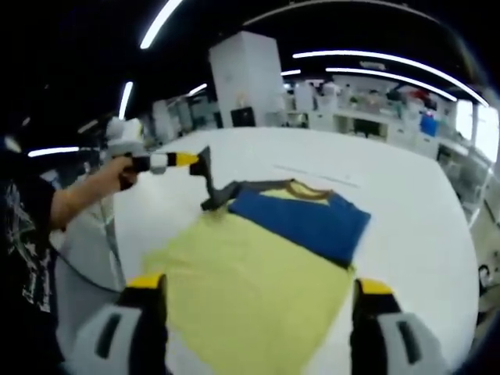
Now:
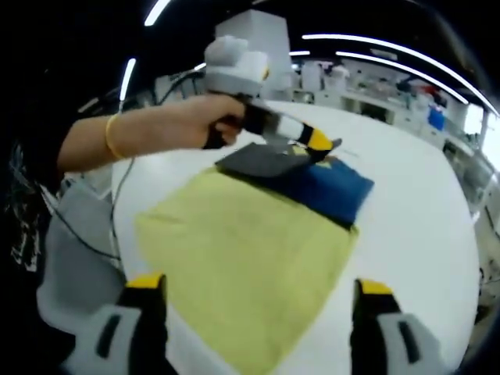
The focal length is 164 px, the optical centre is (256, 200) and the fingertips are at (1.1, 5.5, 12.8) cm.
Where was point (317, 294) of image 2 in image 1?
[317, 333]
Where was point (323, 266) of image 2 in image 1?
[323, 306]
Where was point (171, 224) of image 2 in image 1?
[176, 267]
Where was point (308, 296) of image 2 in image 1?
[308, 334]
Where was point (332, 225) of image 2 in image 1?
[330, 265]
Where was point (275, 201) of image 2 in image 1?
[274, 242]
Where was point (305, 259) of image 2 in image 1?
[305, 300]
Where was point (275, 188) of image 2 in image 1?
[274, 230]
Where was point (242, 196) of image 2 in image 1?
[243, 238]
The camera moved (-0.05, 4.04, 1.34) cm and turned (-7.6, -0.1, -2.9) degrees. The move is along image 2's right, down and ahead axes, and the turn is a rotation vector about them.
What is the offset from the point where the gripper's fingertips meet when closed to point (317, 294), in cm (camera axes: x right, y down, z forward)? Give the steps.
In image 1: (317, 333)
Lens distortion: too large to triangulate
Depth ≈ 15.6 cm
Right of the camera ≈ 7.0 cm
Down from the camera ≈ 10.7 cm
Offset = (right, down, depth) - fingertips = (7.0, 10.7, 15.6) - (1.1, 5.5, 12.8) = (5.9, 5.2, 2.8) cm
Would closing now pinch that exact spot? no
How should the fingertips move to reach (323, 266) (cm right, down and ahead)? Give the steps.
In image 1: (323, 306)
Lens distortion: too large to triangulate
Depth ≈ 18.0 cm
Right of the camera ≈ 8.4 cm
Down from the camera ≈ 8.2 cm
Offset = (right, down, depth) - fingertips = (8.4, 8.2, 18.0) - (1.1, 5.5, 12.8) = (7.3, 2.7, 5.2) cm
Would closing now pinch that exact spot? no
